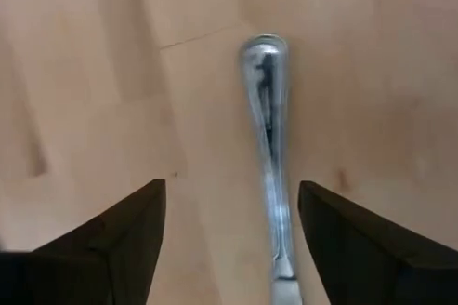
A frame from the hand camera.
Question: tool tip to the slim shiny metal utensil at (x=263, y=58), distance please
A) 11 centimeters
B) 6 centimeters
Answer: B

